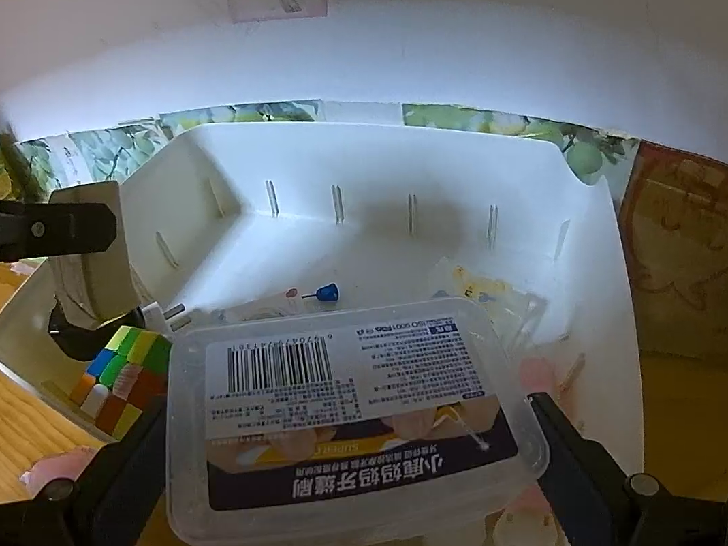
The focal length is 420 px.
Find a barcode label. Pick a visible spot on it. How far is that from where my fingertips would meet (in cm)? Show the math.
Where the fingertips would meet: at (357, 395), depth ≈ 12.9 cm
Barcode label: at (287, 362), depth ≈ 10.3 cm
Ahead = object depth - fingertip depth = 10.3 - 12.9 = -2.6 cm
Right of the fingertips ≈ -1.8 cm
Down from the fingertips ≈ -1.6 cm
Straight-line distance = √(ahead² + right² + down²) = √((-2.6)² + (-1.8)² + (-1.6)²) = 3.5 cm
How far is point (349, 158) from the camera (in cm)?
29.4
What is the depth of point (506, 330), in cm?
22.2
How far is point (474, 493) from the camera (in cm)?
8.0
